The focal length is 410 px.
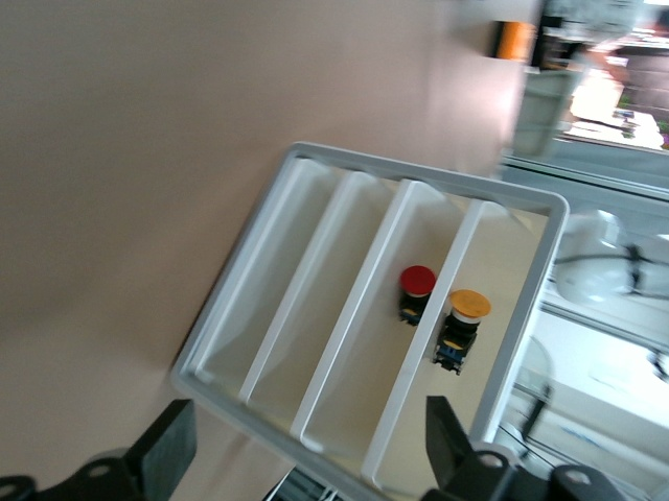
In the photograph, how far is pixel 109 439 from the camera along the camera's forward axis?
14.63 inches

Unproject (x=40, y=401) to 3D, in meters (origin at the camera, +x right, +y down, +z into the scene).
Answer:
(-0.225, 0.111, 0.304)

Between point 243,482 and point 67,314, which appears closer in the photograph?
point 67,314

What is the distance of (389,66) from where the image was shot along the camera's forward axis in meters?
0.59

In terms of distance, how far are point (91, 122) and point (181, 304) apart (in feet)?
0.60

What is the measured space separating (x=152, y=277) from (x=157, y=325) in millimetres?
51

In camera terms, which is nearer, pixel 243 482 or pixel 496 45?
pixel 243 482

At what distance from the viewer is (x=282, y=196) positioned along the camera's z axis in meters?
0.43

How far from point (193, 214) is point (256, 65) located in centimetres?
15.2

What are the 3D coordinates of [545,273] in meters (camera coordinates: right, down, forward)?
(0.170, 0.016, 0.330)

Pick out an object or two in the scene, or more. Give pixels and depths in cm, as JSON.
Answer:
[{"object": "yellow-capped button", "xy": [465, 324], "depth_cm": 35.4}, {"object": "red-capped button", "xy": [417, 292], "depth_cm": 42.2}]

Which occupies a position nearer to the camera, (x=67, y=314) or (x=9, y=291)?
(x=9, y=291)

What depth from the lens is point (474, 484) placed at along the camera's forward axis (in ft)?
0.32

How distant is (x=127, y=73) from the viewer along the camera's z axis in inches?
11.15

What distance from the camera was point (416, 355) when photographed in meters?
0.33

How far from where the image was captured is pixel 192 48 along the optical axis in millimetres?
319

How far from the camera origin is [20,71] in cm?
23.4

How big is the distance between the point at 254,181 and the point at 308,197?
7.0cm
